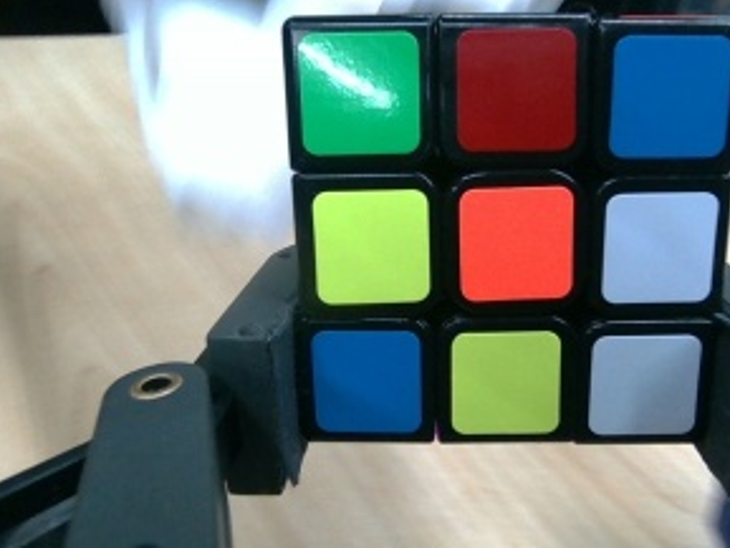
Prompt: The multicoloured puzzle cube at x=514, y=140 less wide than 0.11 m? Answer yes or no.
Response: yes

